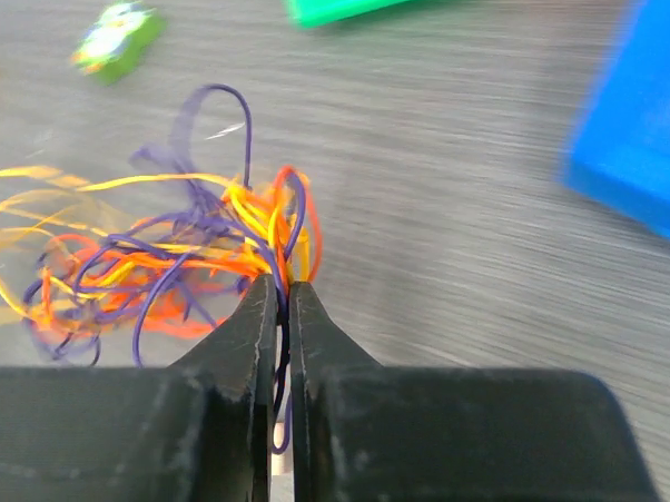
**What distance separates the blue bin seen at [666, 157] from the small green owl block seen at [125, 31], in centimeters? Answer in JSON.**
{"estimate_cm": 37.1}

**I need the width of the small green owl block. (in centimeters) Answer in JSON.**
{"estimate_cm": 7.0}

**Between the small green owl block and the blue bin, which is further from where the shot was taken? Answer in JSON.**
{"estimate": "small green owl block"}

